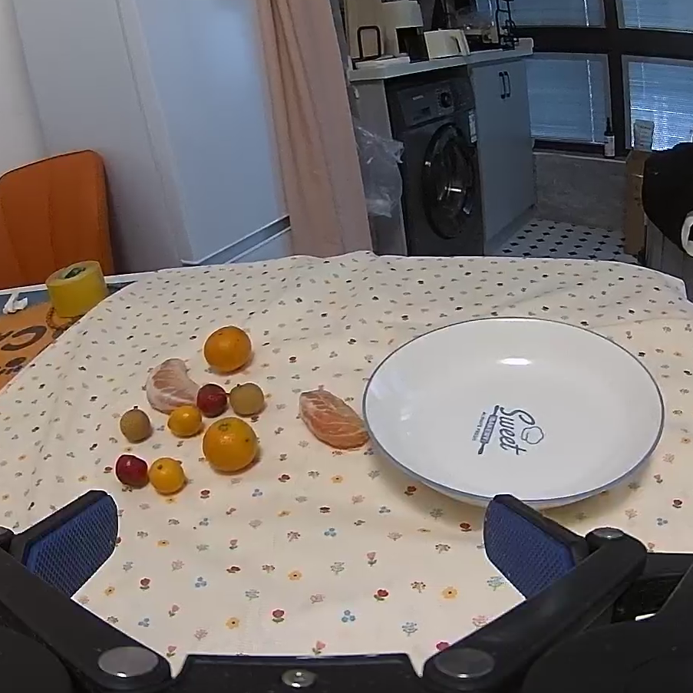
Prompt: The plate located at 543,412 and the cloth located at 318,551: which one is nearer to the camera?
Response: The cloth.

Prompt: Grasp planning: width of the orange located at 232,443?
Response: About 3.9 cm.

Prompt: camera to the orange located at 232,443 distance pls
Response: About 39.6 cm.

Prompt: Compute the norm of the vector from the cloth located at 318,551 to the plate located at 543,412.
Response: About 19.5 cm.

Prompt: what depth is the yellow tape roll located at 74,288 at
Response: About 71.7 cm.

